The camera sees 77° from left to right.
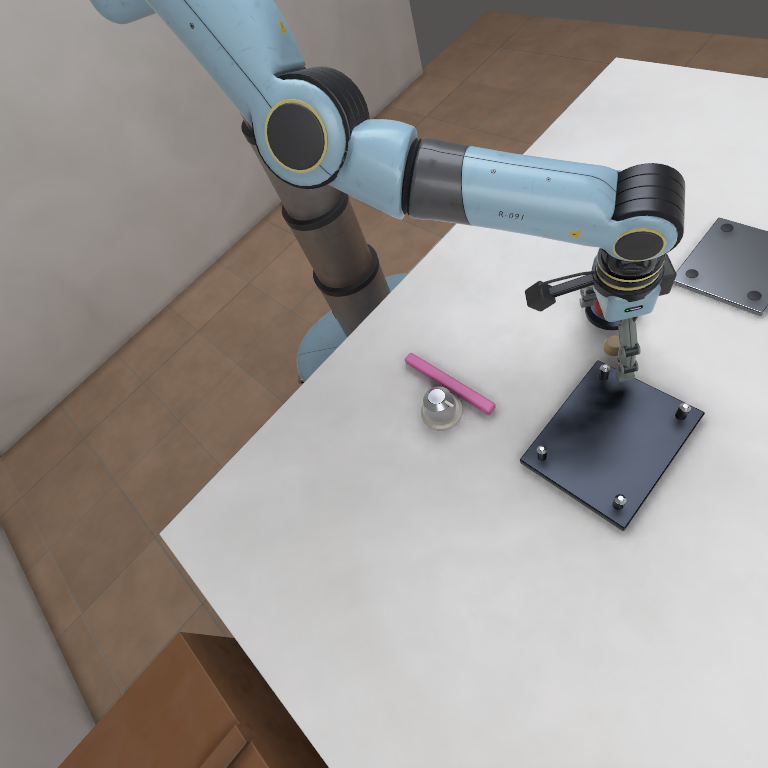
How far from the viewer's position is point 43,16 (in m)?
1.42

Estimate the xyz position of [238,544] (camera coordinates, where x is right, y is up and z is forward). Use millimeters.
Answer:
(-203, -224, 672)

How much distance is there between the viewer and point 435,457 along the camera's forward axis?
0.66 meters

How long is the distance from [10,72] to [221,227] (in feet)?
2.80

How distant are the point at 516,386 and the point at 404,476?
202 millimetres

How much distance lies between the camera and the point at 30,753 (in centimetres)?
111.0

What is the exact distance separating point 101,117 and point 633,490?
6.406 feet

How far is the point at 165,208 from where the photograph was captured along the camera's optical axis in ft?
6.38

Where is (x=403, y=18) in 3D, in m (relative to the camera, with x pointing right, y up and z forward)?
(0.093, 1.750, 2.307)

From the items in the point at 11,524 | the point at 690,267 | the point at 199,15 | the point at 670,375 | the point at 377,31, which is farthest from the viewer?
the point at 377,31

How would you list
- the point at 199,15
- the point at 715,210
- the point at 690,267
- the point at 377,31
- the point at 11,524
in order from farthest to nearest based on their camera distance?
the point at 377,31 > the point at 11,524 > the point at 715,210 > the point at 690,267 > the point at 199,15

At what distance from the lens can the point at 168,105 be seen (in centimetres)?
177.1

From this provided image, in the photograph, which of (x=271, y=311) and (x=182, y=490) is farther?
(x=271, y=311)

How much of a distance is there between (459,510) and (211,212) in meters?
1.93

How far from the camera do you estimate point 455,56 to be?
8.385ft

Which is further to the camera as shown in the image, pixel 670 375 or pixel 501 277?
pixel 501 277

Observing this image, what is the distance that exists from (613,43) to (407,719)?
110.38 inches

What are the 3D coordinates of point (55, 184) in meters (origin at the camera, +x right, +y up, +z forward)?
(-1.120, 0.680, 1.643)

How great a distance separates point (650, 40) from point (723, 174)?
1.98 m

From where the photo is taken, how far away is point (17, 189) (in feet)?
5.17

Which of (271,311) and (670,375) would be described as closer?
(670,375)

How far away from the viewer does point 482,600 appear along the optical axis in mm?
555

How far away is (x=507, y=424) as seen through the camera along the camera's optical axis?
654mm
